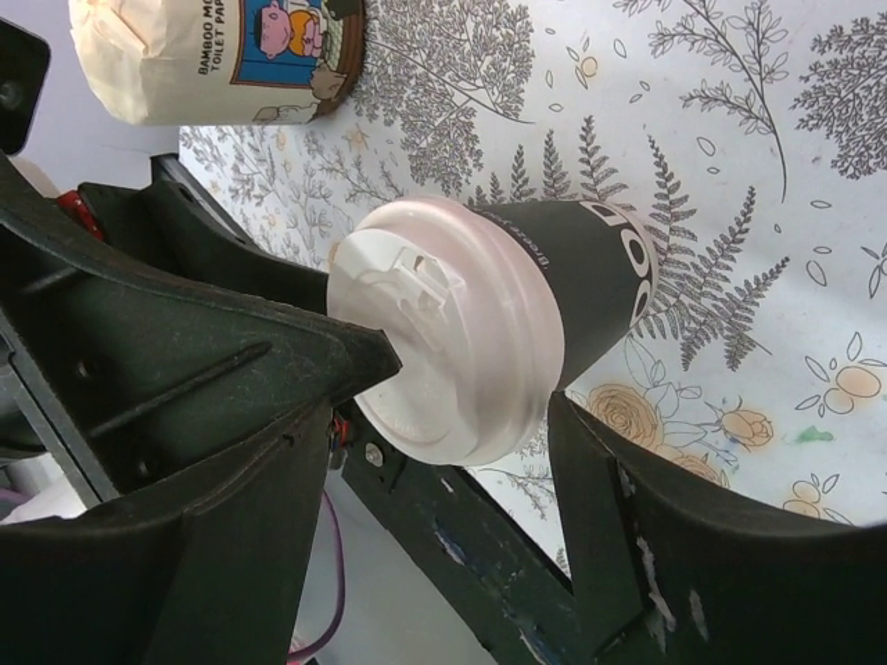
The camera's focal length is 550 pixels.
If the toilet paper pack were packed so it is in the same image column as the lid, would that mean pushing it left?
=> No.
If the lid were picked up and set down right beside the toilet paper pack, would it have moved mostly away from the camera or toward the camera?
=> Away from the camera.
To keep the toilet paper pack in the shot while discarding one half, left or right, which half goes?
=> Right.
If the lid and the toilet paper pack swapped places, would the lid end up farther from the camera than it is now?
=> Yes.
